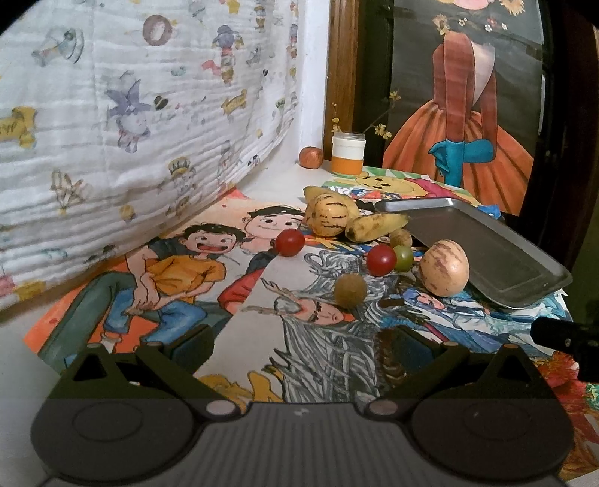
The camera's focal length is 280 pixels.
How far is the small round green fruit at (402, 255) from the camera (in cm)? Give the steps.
Actual size ~ 2.7 cm
Opposite edges: (402, 245), (404, 271)
Size in the image = sqrt((404 - 402)**2 + (271 - 245)**2) = 26 px
Distance from the camera = focal length * actual size / size in the image = 280 * 2.7 / 26 = 29.1 cm
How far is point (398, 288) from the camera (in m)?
0.246
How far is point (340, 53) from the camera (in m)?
0.589
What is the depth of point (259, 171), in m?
0.537
